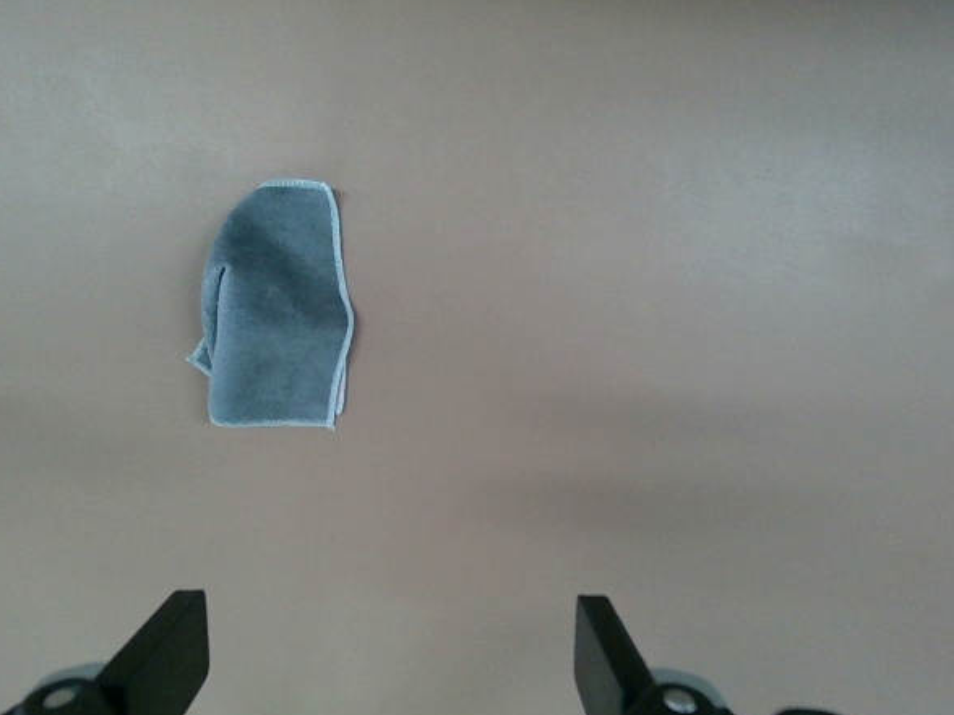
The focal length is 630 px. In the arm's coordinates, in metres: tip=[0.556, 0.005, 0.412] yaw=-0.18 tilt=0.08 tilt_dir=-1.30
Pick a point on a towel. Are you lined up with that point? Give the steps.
Towel: pixel (278, 320)
Going straight down, the gripper lands at: (407, 360)
Gap right in the picture ≈ -0.109 m
Gap up in the picture ≈ 0.041 m
Picture right, in the arm's axes = (cos(yaw), sin(yaw)) = (cos(-0.18), sin(-0.18)) = (0.984, -0.179)
Picture up, in the arm's axes = (-sin(yaw), cos(yaw)) = (0.179, 0.984)
Move = gap right × picture right + gap up × picture up = -0.109 × (0.984, -0.179) + 0.041 × (0.179, 0.984) = (-0.100, 0.060) m
Goal = tip + move = (0.556, 0.005) + (-0.100, 0.060) = (0.456, 0.065) m
Length of the move = √((-0.100)² + 0.060²) = 0.117 m
Lined up (within 0.02 m)? 0.117 ≥ 0.02, so no
